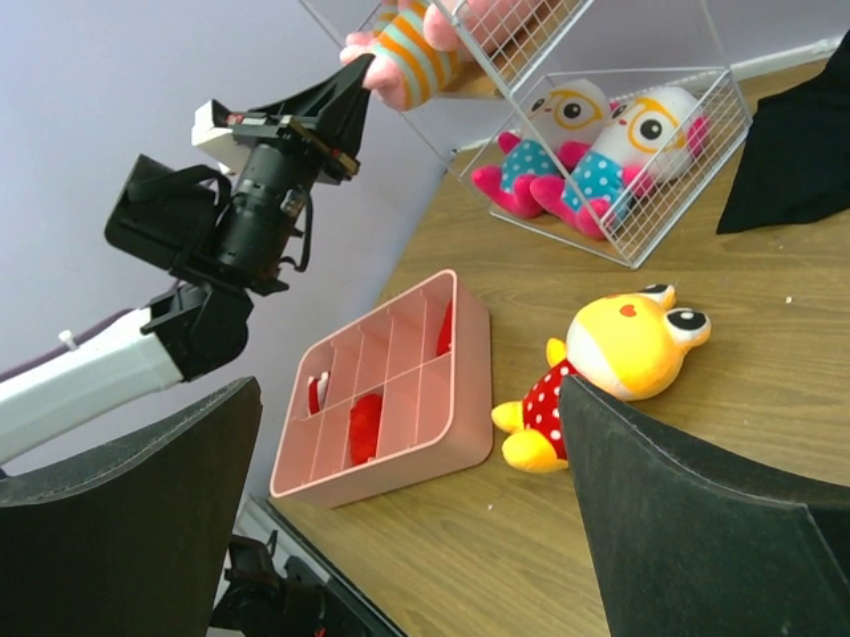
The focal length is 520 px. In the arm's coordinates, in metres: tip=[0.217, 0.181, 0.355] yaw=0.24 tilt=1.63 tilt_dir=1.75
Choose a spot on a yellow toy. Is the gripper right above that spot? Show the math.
Yellow toy: at (624, 356)
Where the gripper would land: (767, 631)
Error right in the image ≈ -0.004 m
Error up in the image ≈ 0.182 m
Image right, in the arm's axes = (cos(yaw), sin(yaw)) = (cos(0.24), sin(0.24)) = (0.971, 0.238)
Image up, in the arm's axes = (-sin(yaw), cos(yaw)) = (-0.238, 0.971)
Move = error right × image right + error up × image up = -0.004 × (0.971, 0.238) + 0.182 × (-0.238, 0.971) = (-0.047, 0.176) m
Goal = tip + move = (0.217, 0.181) + (-0.047, 0.176) = (0.170, 0.357) m
Length of the move = √((-0.047)² + 0.176²) = 0.182 m
Lined up (within 0.02 m)? 0.182 ≥ 0.02, so no
